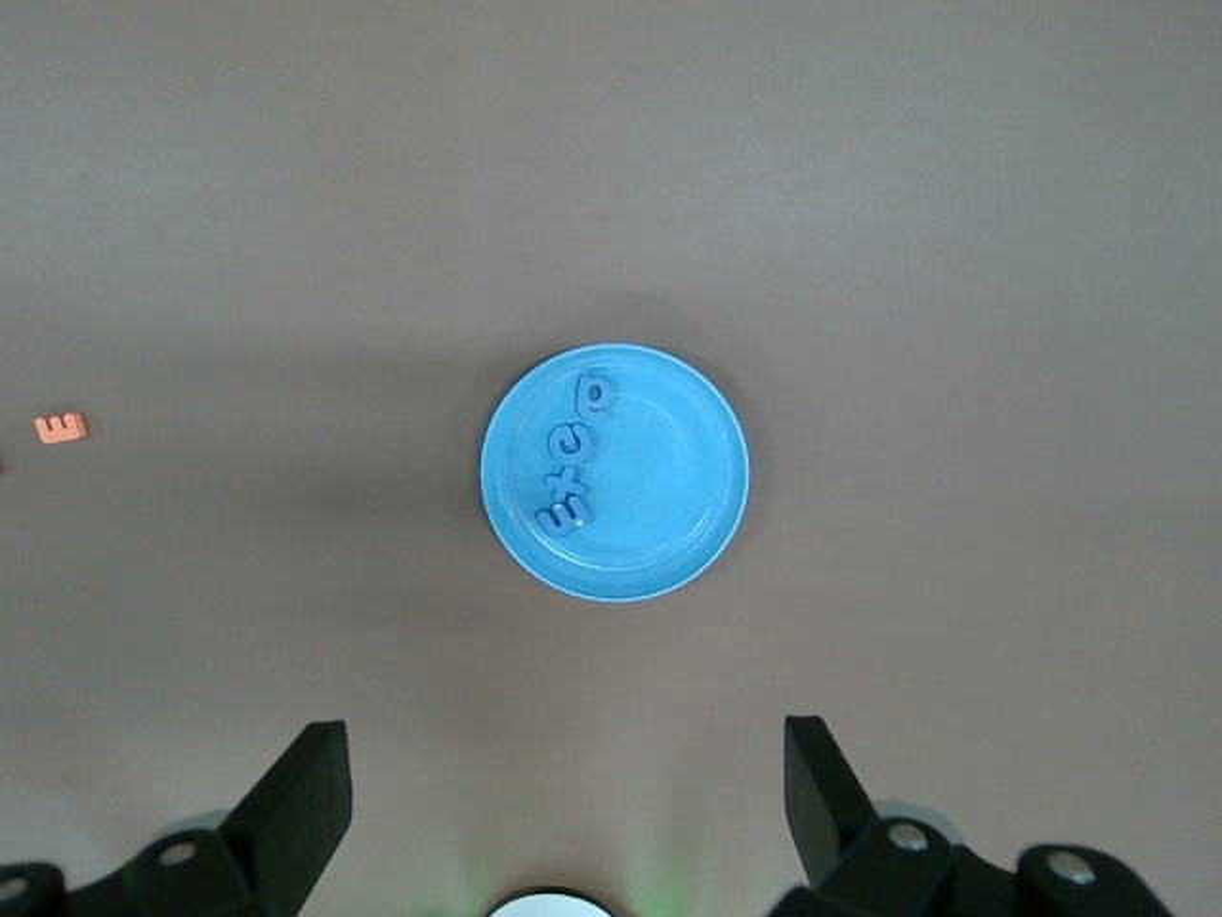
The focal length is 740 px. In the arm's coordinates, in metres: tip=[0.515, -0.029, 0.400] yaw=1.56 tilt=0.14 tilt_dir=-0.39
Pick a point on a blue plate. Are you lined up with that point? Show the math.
Blue plate: pixel (613, 467)
Where the gripper would land: (622, 411)
Offset right in the picture ~ -0.008 m
Offset up in the picture ~ -0.043 m
Picture right, in the arm's axes = (cos(yaw), sin(yaw)) = (cos(1.56), sin(1.56)) = (0.011, 1.000)
Picture up, in the arm's axes = (-sin(yaw), cos(yaw)) = (-1.000, 0.011)
Move = offset right * picture right + offset up * picture up = -0.008 * (0.011, 1.000) + (-0.043) * (-1.000, 0.011) = (0.043, -0.008) m
New position = tip + move = (0.515, -0.029) + (0.043, -0.008) = (0.558, -0.037) m
Distance to move = sqrt(0.043**2 + (-0.008)**2) = 0.044 m
Lined up (within 0.02 m)? 0.044 >= 0.02, so no
